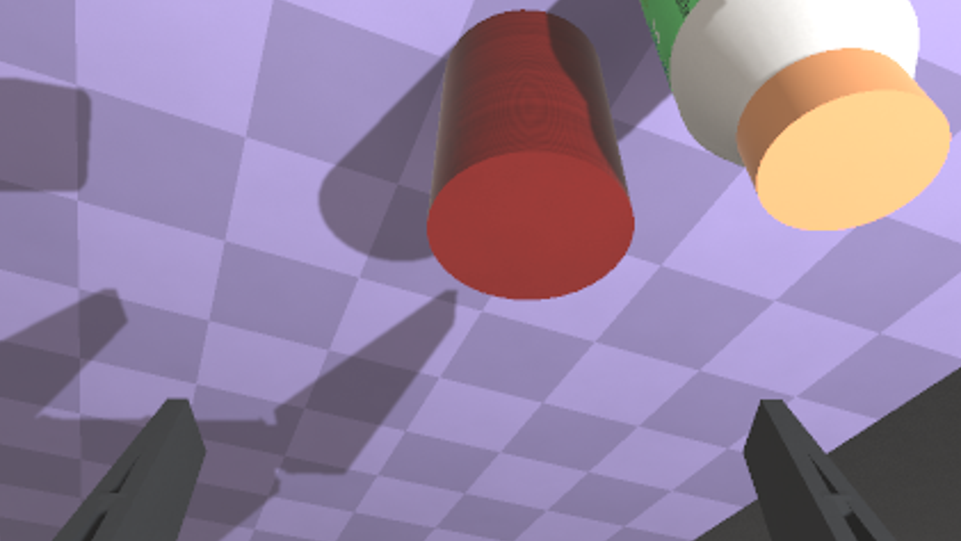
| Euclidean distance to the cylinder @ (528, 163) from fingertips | 2 inches |
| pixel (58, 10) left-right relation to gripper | left |
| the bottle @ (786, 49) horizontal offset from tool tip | right by 2 inches |
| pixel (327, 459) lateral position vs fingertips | left by 3 inches |
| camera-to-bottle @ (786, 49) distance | 5 inches |
